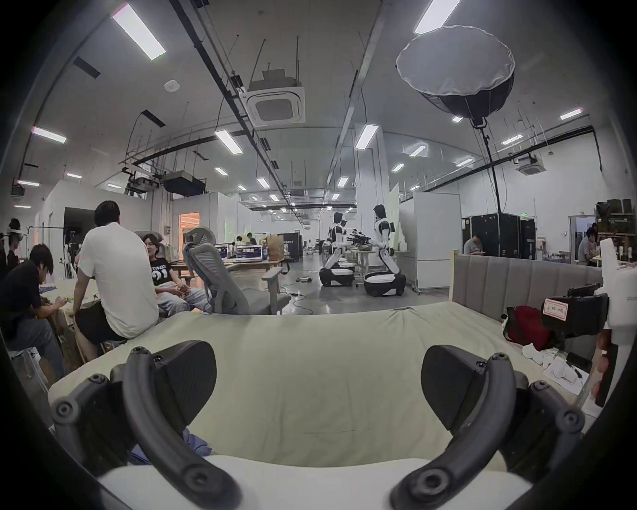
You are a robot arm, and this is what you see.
depth of the point at x=214, y=391 (meters):
0.44
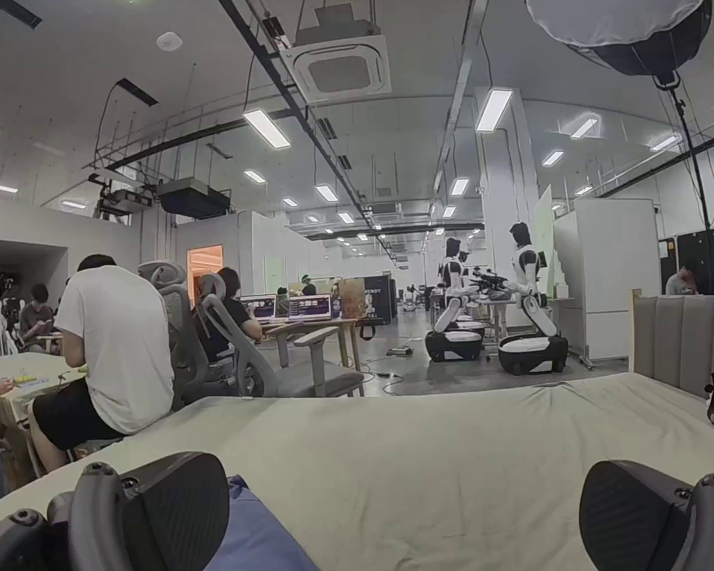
depth of the point at x=434, y=46 (meters):
4.33
